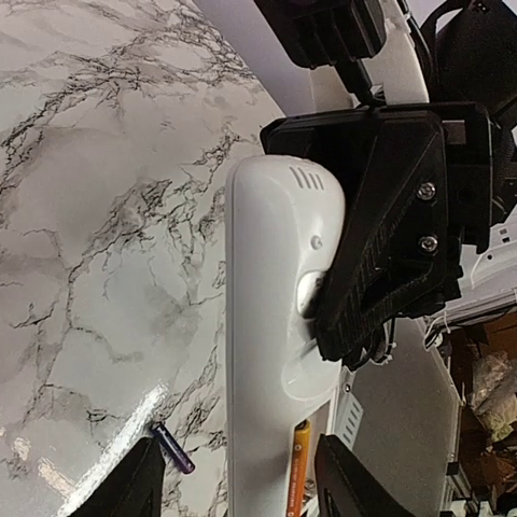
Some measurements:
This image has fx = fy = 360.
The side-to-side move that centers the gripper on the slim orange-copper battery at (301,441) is 0.7 inches right.
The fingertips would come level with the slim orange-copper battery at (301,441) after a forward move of 0.2 inches.
